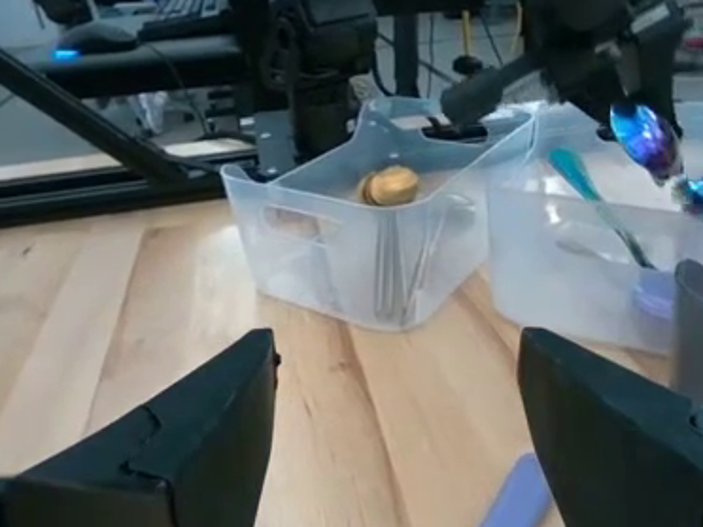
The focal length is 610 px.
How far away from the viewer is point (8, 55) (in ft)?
1.53

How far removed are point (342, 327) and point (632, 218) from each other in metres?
0.16

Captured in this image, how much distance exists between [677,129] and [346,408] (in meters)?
0.23

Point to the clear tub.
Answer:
(656, 252)

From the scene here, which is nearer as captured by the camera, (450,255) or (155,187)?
(450,255)

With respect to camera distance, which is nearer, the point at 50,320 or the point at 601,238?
the point at 601,238

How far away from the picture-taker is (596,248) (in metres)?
0.29

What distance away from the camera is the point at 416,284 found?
344 mm

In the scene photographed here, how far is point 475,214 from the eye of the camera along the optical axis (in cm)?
36.7

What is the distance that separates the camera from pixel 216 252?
1.475ft

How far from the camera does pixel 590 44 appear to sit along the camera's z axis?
30.3 centimetres

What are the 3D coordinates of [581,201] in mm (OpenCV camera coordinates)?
(108, -29, 287)

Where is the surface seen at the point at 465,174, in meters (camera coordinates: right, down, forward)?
(0.063, -0.049, 0.334)

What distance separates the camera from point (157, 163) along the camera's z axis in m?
0.52

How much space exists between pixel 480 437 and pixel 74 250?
0.34 meters

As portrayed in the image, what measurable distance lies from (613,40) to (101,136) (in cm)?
39.2

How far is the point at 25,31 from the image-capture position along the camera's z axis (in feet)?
14.79

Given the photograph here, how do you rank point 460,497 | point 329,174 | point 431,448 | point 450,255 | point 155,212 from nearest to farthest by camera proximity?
point 460,497, point 431,448, point 450,255, point 329,174, point 155,212
